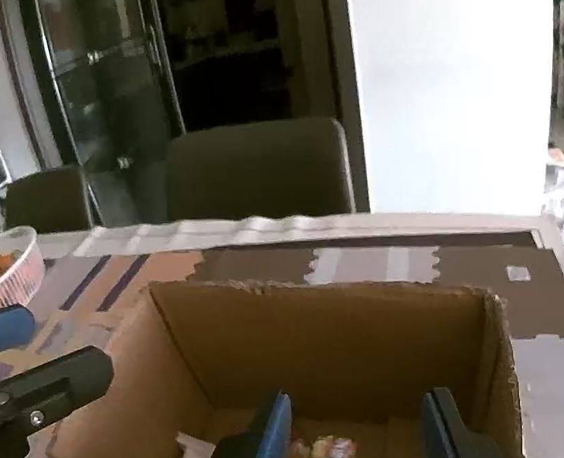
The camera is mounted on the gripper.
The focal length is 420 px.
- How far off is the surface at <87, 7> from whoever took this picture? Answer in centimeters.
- 149.2 cm, roughly.
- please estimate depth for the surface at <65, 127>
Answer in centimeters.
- The depth is 181.1 cm.
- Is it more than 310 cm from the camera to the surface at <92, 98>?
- No
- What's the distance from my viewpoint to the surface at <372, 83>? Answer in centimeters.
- It's 122.0 cm away.
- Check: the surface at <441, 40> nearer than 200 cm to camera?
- Yes
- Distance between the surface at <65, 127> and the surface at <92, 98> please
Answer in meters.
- About 0.219 m, straight-line.
